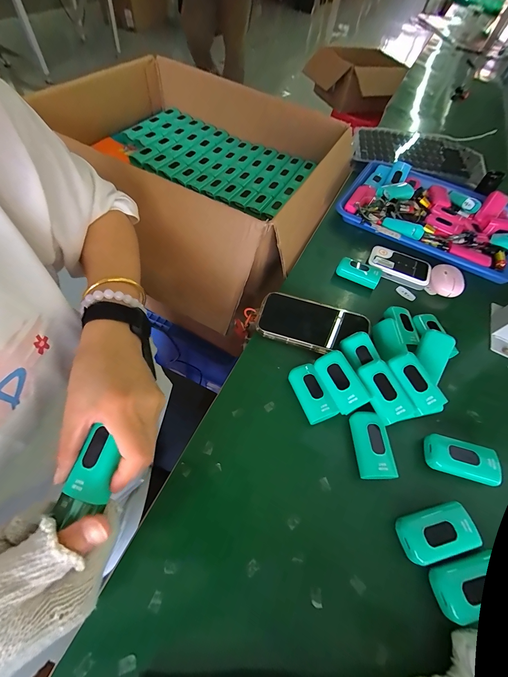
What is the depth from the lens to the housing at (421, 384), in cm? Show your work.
Edge pixels: (399, 355), (437, 413)
True size across the view: about 7.6 cm
Size in pixels = sqrt((437 - 399)^2 + (413 - 355)^2) = 69 px
Focal length: about 270 px
Distance from the camera = focal length * true size / size in pixels = 270 * 7.6 / 69 = 29.7 cm
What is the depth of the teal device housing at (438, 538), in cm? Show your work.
Edge pixels: (401, 546), (473, 521)
True size across the view: about 7.0 cm
Size in pixels = sqrt((473 - 401)^2 + (546 - 521)^2) = 76 px
Distance from the camera = focal length * true size / size in pixels = 270 * 7.0 / 76 = 24.9 cm
